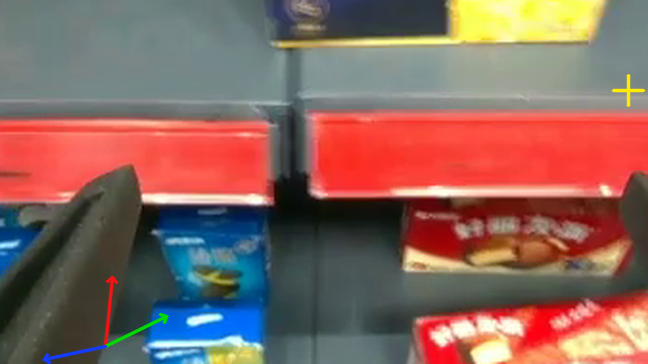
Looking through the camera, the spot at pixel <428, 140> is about 10.8 in away.
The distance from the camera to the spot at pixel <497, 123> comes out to 10.6 in.
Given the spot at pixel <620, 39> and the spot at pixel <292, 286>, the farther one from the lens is the spot at pixel <292, 286>.
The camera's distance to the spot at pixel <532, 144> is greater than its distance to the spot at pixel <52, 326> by 7.4 in.
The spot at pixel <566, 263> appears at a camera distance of 25.4 in.
